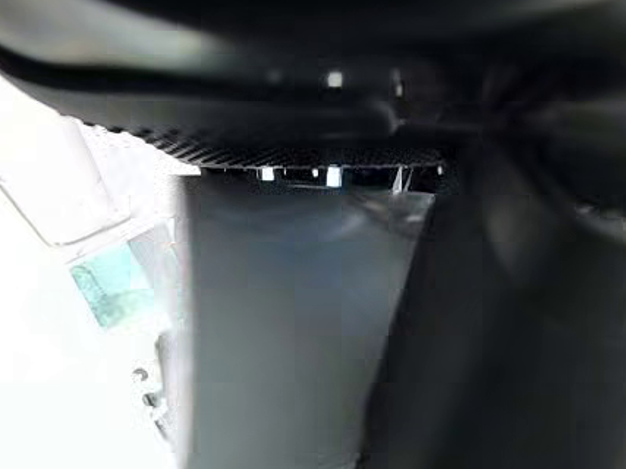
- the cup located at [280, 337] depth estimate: 6.9 cm
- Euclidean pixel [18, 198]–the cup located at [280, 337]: 84.4 cm
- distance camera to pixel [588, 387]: 4.5 cm
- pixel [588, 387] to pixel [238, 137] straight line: 5.5 cm
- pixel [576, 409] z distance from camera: 4.6 cm
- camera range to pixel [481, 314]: 5.0 cm
